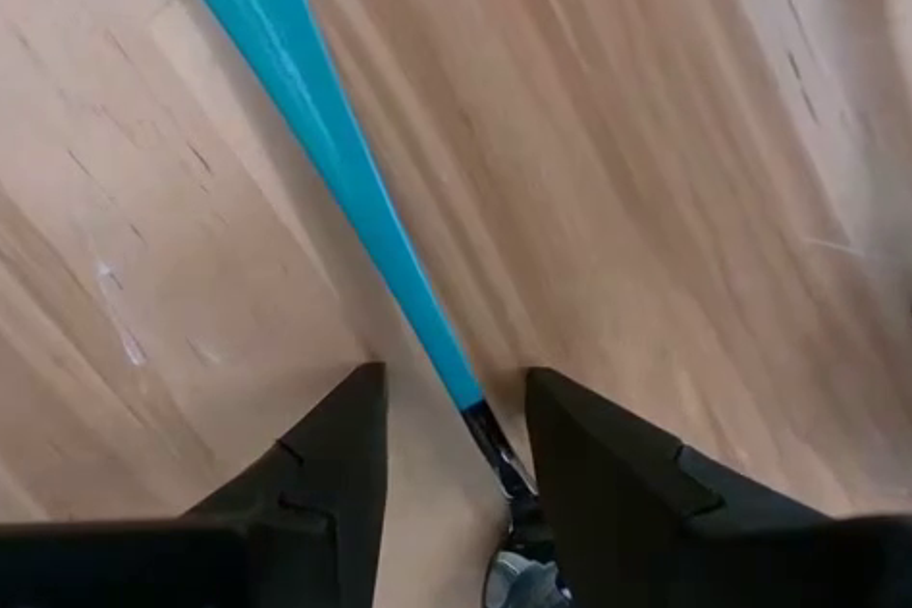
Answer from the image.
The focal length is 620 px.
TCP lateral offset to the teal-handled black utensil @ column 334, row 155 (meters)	left 0.022
